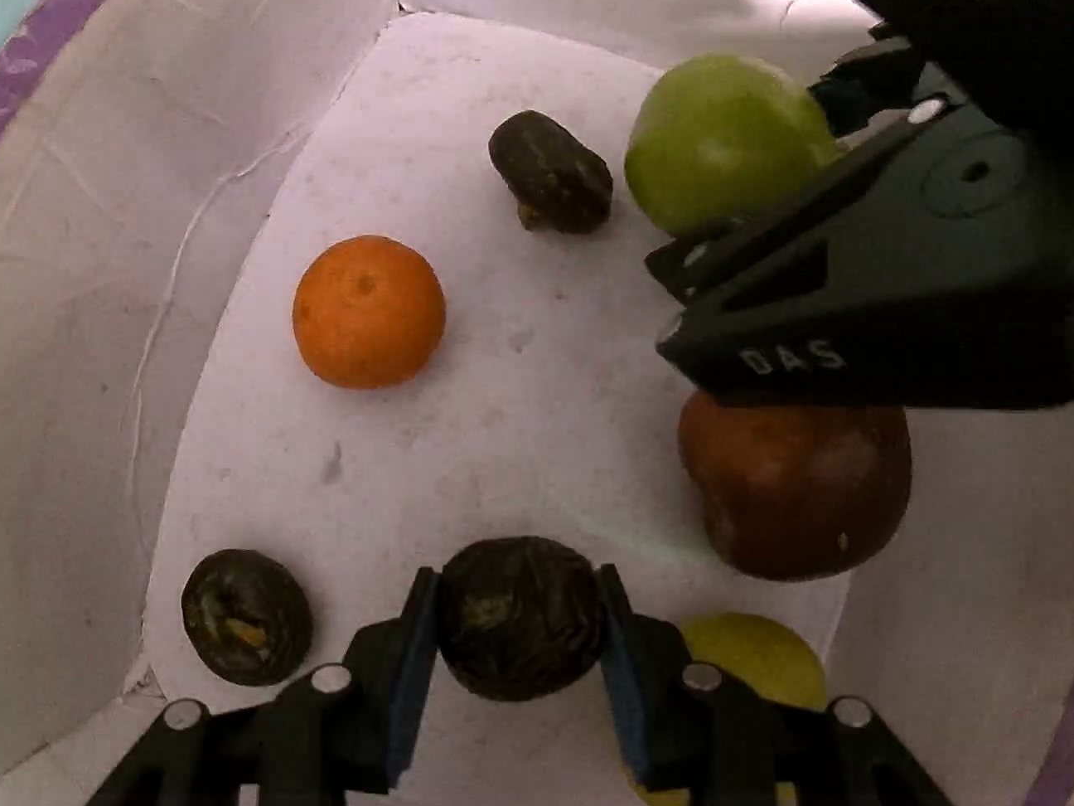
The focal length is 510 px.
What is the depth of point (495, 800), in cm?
14.9
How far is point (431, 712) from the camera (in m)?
0.150
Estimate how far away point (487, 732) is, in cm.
15.1
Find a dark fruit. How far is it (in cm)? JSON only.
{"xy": [520, 617], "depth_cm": 9.6}
